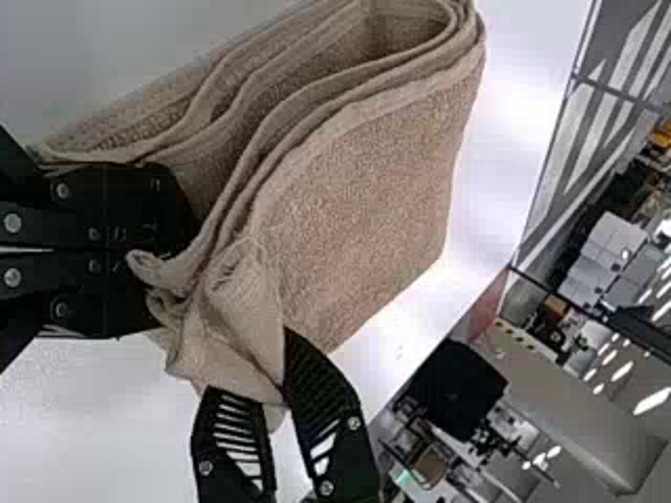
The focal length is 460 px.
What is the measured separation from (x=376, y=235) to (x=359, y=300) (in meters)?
0.045

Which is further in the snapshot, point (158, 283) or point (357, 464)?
point (357, 464)

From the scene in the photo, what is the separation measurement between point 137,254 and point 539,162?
1.892ft

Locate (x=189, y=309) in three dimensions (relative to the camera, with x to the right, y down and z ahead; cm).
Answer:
(-4.8, 1.9, 15.3)

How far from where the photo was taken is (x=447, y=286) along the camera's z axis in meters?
0.610

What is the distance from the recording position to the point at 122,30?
14.7 cm

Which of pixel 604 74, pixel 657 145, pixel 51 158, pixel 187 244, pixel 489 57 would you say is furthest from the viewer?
pixel 657 145

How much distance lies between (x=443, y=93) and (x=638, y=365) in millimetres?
7308

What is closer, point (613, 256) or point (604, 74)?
point (604, 74)

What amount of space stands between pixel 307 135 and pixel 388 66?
0.153 ft

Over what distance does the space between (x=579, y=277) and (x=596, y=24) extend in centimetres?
647.0

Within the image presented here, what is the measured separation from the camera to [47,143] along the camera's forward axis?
0.148m

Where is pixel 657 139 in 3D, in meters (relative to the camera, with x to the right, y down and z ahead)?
(5.439, -1.900, 7.403)

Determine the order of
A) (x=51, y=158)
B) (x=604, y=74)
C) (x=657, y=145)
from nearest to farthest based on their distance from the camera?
(x=51, y=158), (x=604, y=74), (x=657, y=145)

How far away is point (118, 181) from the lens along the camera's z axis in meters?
0.140

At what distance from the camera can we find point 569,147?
13.895 feet

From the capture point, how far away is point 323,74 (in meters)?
0.192

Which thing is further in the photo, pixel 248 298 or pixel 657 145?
pixel 657 145

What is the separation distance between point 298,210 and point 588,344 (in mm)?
7881

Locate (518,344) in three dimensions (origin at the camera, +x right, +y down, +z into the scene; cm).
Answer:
(242.1, 123.2, 589.8)

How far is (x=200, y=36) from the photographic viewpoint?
0.166 metres

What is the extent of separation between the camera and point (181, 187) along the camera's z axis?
0.541 ft

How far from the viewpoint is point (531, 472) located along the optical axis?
5352mm
